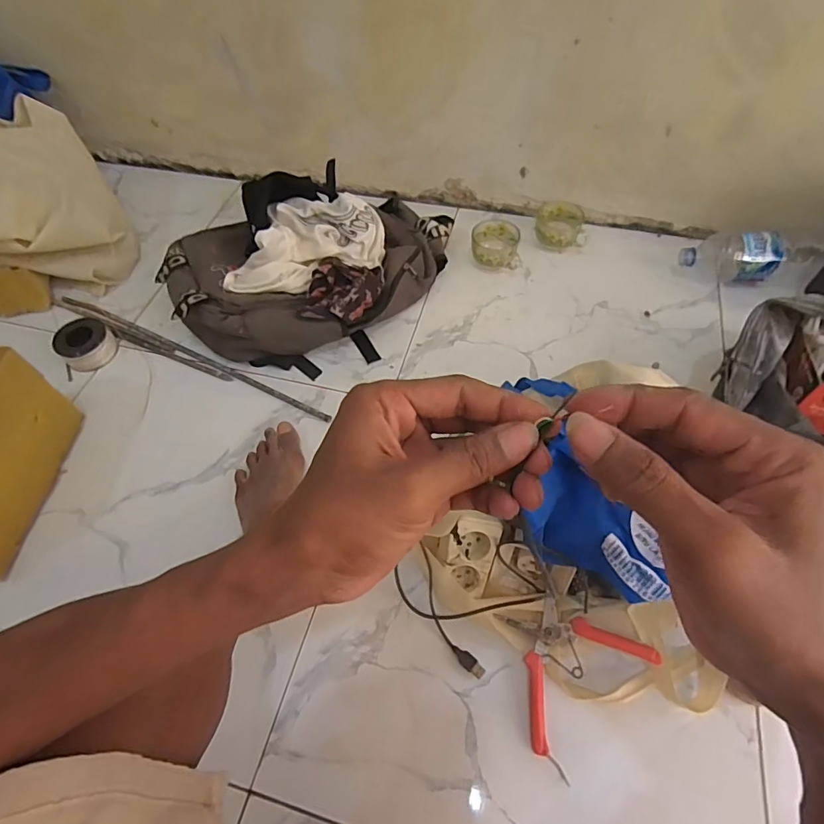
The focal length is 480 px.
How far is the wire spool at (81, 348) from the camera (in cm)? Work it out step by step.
Edges: (66, 323), (105, 365)
Actual size across the line of sight: about 9.9 cm
Size in pixels = sqrt((105 - 66)^2 + (365 - 323)^2) = 57 px
Distance = focal length * actual size / size in pixels = 480 * 9.9 / 57 = 83.4 cm
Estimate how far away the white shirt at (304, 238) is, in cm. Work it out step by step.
Edges: (222, 282), (384, 228)
Actual size across the line of sight: about 29.3 cm
Size in pixels = sqrt((384 - 222)^2 + (282 - 228)^2) = 171 px
Distance = focal length * actual size / size in pixels = 480 * 29.3 / 171 = 82.2 cm
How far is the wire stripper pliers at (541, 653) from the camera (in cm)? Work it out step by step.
Edges: (531, 749), (661, 656)
Actual size across the line of sight: about 18.2 cm
Size in pixels = sqrt((661 - 531)^2 + (749 - 656)^2) = 160 px
Distance = focal length * actual size / size in pixels = 480 * 18.2 / 160 = 54.6 cm
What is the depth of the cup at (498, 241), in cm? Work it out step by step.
Edges: (495, 219), (495, 270)
Actual size across the line of sight: about 9.5 cm
Size in pixels = 270 - 219 = 51 px
Distance = focal length * actual size / size in pixels = 480 * 9.5 / 51 = 89.4 cm
